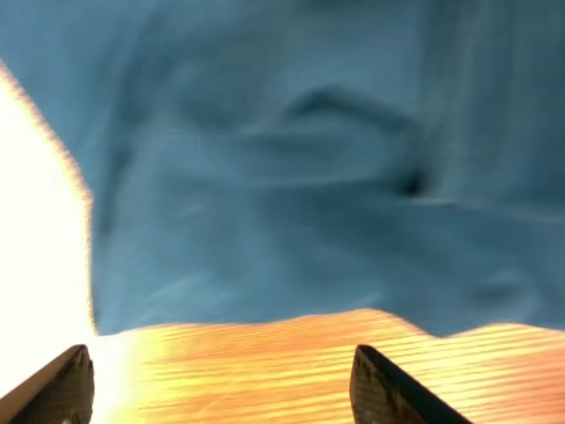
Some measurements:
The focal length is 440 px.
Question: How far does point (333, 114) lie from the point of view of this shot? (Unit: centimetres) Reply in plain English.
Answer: In this image, the depth of point (333, 114) is roughly 18.3 centimetres.

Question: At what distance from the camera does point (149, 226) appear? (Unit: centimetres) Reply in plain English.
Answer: The camera is separated from point (149, 226) by 19.0 centimetres.

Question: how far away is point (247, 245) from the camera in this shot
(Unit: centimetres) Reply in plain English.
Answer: By my estimate, point (247, 245) is 20.6 centimetres from the camera.

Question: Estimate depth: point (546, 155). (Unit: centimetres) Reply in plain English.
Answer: The distance between the lens and point (546, 155) is 21.6 centimetres.

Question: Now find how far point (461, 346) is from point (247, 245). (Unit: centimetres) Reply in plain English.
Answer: The straight-line distance between point (247, 245) and point (461, 346) is 15.3 centimetres.

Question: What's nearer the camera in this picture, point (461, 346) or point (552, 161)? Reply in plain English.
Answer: Comparing how far point (461, 346) and point (552, 161) are from the camera, the nearer is point (552, 161).

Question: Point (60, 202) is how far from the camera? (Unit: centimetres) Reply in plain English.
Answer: The distance from the camera to point (60, 202) is 17.5 centimetres.

